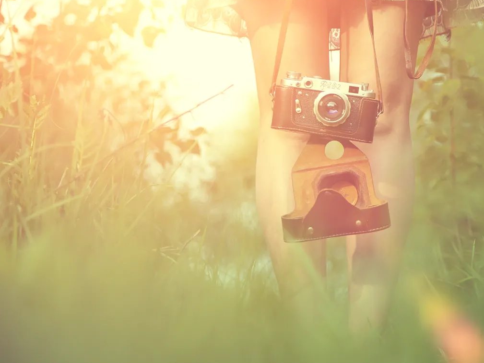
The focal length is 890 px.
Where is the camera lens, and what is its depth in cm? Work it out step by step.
Pixel: (331, 108)
Edges: (314, 105), (349, 111)
Apparent size = sqrt((349 - 314)^2 + (111 - 105)^2) = 36 px
Physical size: about 4.8 cm
Distance from the camera = focal length * physical size / apparent size = 890 * 4.8 / 36 = 118.7 cm
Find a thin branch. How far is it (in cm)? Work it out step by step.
Pixel: (144, 135)
Edges: (55, 192), (232, 84)
Apparent size = sqrt((232 - 55)^2 + (192 - 84)^2) = 207 px
Physical size: about 30.8 cm
Distance from the camera = focal length * physical size / apparent size = 890 * 30.8 / 207 = 132.4 cm
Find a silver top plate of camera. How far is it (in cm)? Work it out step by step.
Pixel: (325, 84)
Edges: (282, 78), (374, 92)
Apparent size = sqrt((374 - 282)^2 + (92 - 78)^2) = 93 px
Physical size: about 12.7 cm
Distance from the camera = focal length * physical size / apparent size = 890 * 12.7 / 93 = 121.5 cm
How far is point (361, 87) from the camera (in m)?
1.212
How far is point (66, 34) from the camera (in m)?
1.578
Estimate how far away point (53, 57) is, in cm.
156.7
